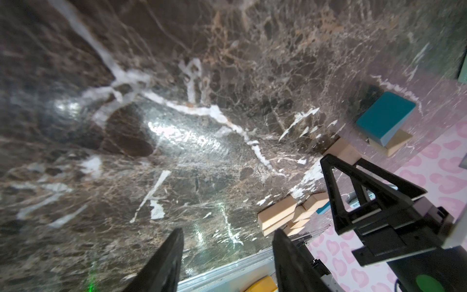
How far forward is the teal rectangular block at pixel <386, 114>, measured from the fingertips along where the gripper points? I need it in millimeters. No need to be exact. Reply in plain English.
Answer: About 103 millimetres along the axis.
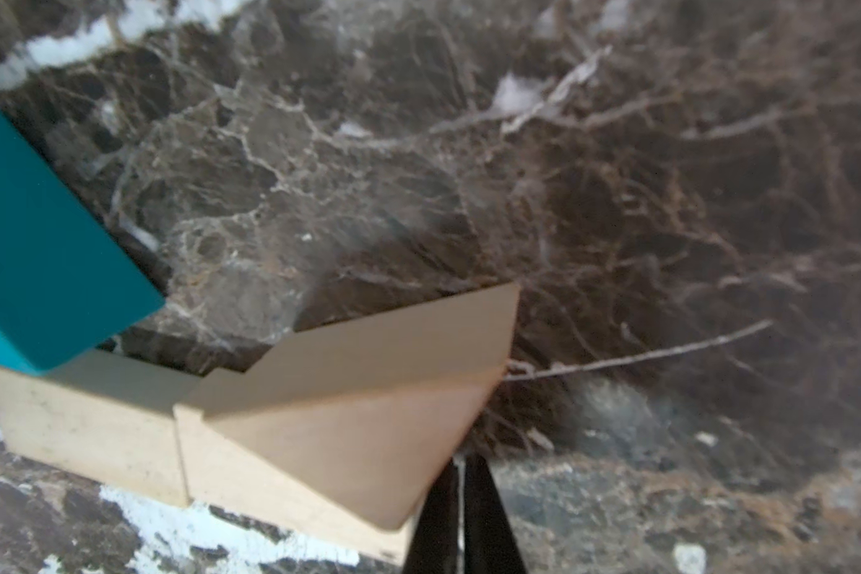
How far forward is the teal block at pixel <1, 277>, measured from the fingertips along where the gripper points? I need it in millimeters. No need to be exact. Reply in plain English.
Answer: About 7 millimetres along the axis.
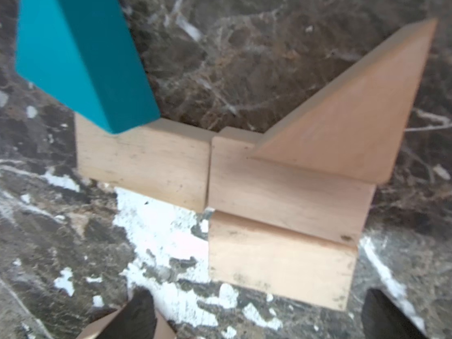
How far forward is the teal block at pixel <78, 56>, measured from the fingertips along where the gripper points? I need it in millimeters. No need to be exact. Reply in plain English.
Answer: About 26 millimetres along the axis.
